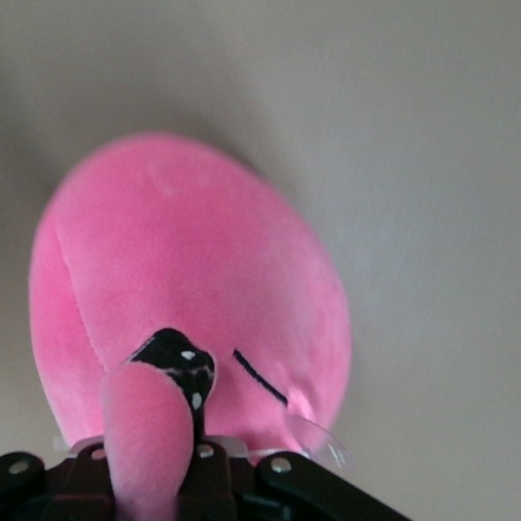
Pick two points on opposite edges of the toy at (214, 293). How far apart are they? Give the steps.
Physical size ≈ 20.3 cm
Endpoints: (45, 390), (315, 237)
Size in pixels = sqrt((315 - 45)^2 + (390 - 237)^2) = 310 px
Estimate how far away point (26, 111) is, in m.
0.318
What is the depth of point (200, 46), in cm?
29.2
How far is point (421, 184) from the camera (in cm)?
28.4
